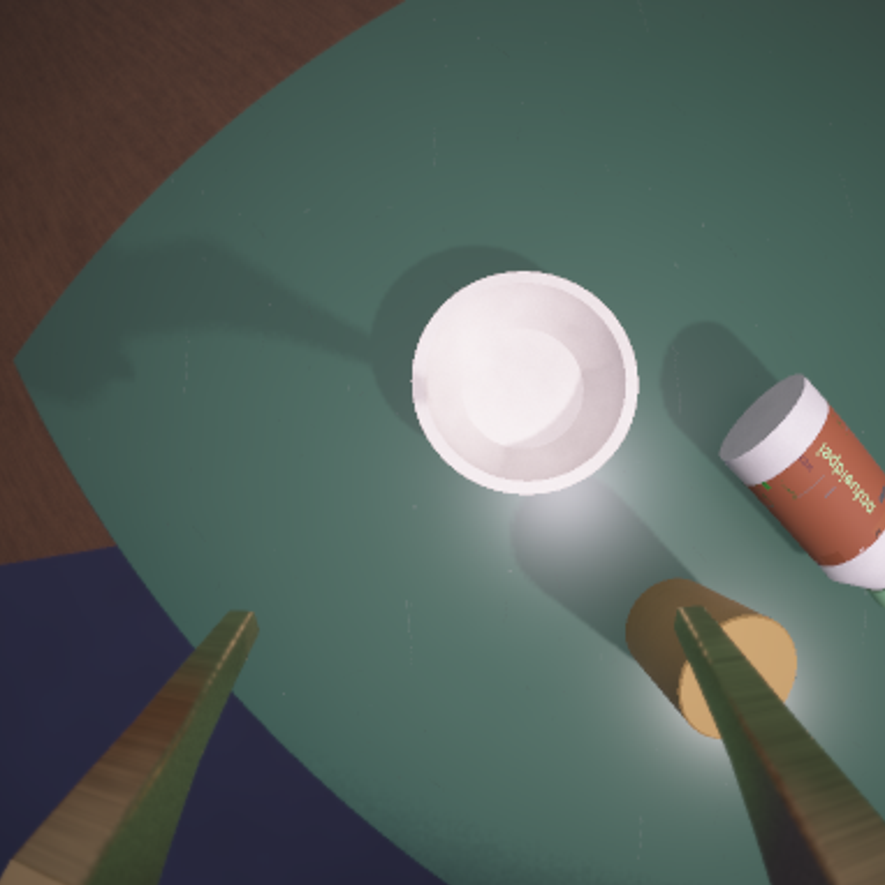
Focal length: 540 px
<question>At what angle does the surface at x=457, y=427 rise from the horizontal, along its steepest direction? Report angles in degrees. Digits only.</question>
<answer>55</answer>
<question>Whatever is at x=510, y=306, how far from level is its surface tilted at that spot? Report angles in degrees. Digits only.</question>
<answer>56</answer>
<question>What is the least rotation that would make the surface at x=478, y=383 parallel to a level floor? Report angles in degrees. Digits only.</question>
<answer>0</answer>
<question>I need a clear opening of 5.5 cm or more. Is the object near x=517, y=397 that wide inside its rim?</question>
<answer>Yes.</answer>
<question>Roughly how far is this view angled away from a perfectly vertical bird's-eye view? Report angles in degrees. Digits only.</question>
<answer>6</answer>
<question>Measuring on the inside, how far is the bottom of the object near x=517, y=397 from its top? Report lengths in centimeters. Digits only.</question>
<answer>2.1</answer>
